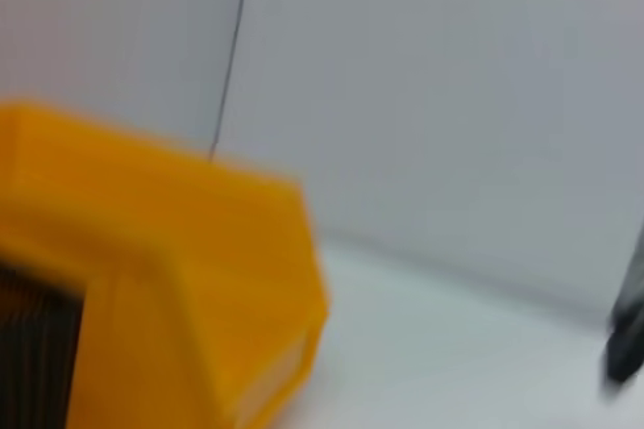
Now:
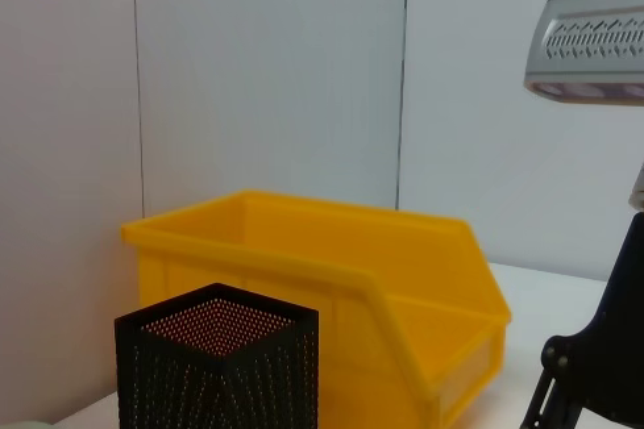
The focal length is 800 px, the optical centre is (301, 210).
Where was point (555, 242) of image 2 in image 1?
[376, 225]
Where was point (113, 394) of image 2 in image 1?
out of view
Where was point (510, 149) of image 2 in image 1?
[346, 115]
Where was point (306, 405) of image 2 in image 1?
[47, 424]
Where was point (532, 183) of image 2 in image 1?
[363, 157]
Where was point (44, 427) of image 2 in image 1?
out of view
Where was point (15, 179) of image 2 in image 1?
out of view
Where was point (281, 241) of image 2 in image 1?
[60, 180]
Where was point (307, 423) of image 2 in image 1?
out of view
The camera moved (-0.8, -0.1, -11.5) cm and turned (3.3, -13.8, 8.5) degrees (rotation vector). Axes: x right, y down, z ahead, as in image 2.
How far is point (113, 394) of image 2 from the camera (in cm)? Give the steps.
Match in image 1: out of view, so can't triangulate
Depth: about 55.1 cm
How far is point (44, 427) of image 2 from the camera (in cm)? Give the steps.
Match in image 1: out of view, so can't triangulate
Depth: about 38.9 cm
